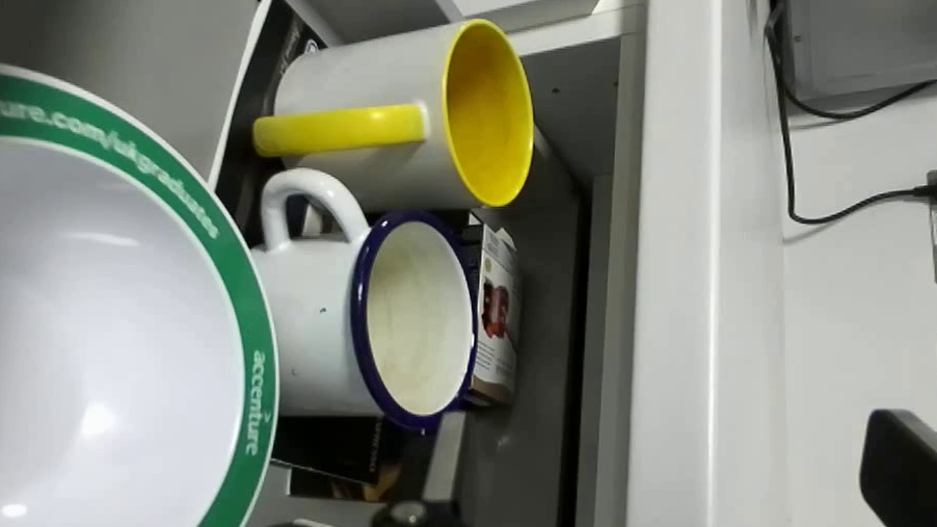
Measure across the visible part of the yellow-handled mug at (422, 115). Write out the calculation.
True size ~ 13.3 cm
Opposite edges: (256, 122), (532, 111)
Apparent size = sqrt((532 - 256)**2 + (122 - 111)**2) = 276 px
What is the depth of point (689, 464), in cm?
29.0
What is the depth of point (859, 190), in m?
0.874
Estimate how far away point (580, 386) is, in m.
0.515
